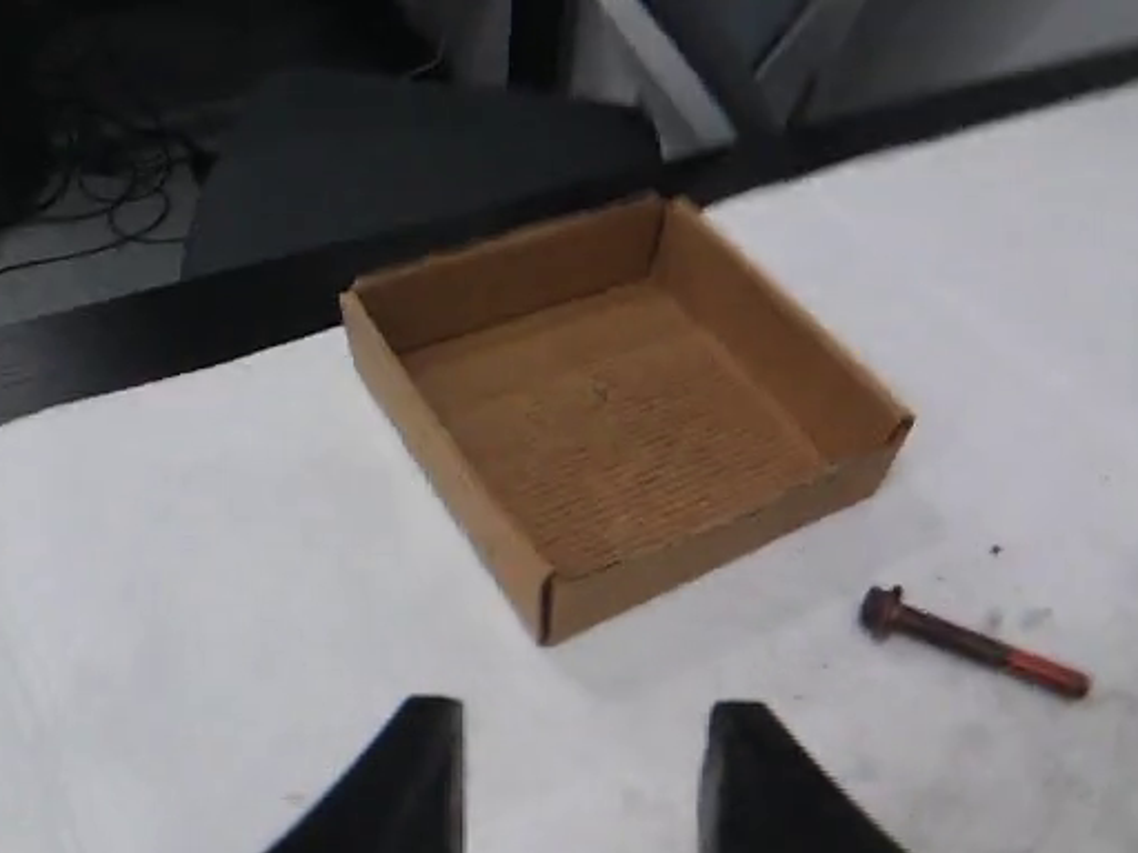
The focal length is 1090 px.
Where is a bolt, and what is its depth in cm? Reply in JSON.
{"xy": [885, 616], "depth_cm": 36.5}
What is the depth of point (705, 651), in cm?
36.5
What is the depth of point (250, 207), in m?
0.95
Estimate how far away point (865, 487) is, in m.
0.40
